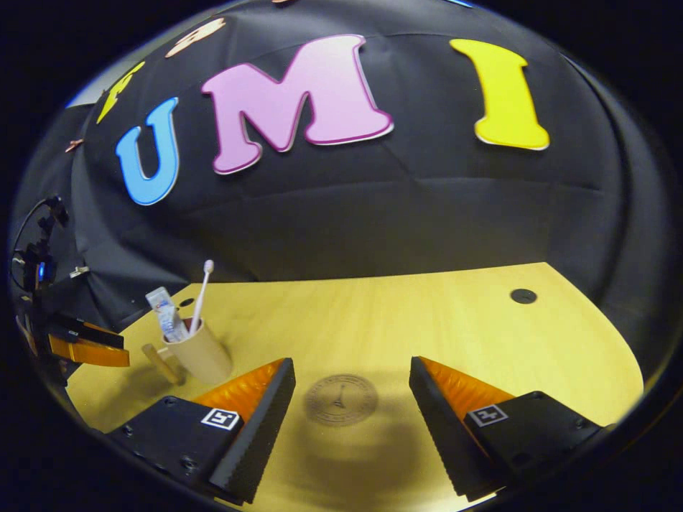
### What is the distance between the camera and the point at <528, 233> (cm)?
Looks like 37.6 cm.

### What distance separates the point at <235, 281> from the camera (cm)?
About 63.8 cm from the camera.

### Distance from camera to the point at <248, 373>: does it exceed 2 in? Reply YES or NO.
YES

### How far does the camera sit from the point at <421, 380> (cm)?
10.9 cm or so.

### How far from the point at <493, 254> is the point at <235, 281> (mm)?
Around 688 mm.

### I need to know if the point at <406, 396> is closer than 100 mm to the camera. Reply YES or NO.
NO

